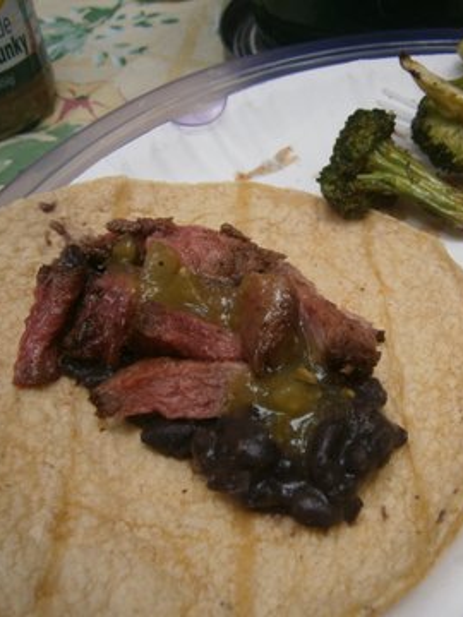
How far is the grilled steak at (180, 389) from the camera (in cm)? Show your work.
Edge pixels: (96, 387), (242, 390)
Real size ~ 3.0 cm
Size in pixels = sqrt((242 - 96)**2 + (390 - 387)**2) = 146 px
Focal length ~ 620 px
Distance from the camera = focal length * real size / size in pixels = 620 * 3.0 / 146 = 12.7 cm
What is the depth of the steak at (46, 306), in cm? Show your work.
Edge pixels: (71, 243), (31, 388)
Real size ~ 3.6 cm
Size in pixels = sqrt((71 - 31)**2 + (388 - 243)**2) = 150 px
Distance from the camera = focal length * real size / size in pixels = 620 * 3.6 / 150 = 14.9 cm
